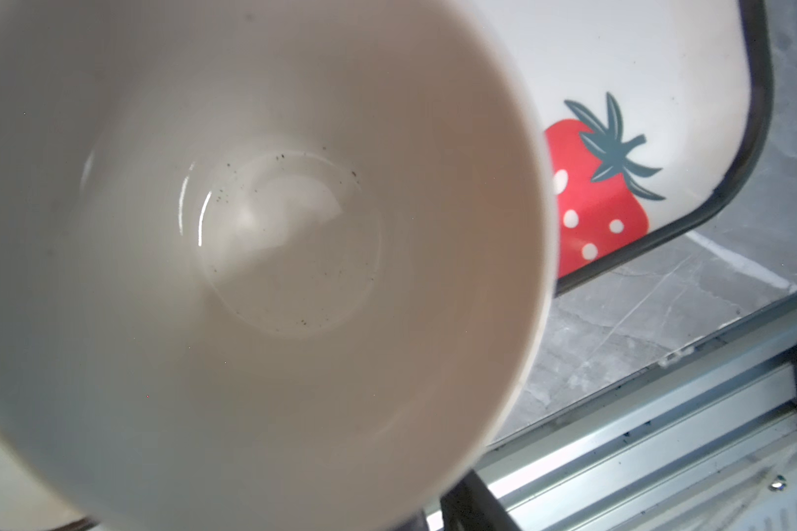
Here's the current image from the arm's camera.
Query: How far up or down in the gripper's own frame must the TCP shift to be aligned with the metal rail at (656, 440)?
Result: The gripper should go 2.6 inches down.
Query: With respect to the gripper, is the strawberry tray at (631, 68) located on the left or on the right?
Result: My answer: right.
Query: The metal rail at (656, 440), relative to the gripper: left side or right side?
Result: For the metal rail at (656, 440), it's right.
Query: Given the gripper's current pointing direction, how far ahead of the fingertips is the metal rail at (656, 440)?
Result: Roughly 2.4 inches.
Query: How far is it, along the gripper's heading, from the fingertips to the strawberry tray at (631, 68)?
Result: About 3.9 inches along the axis.
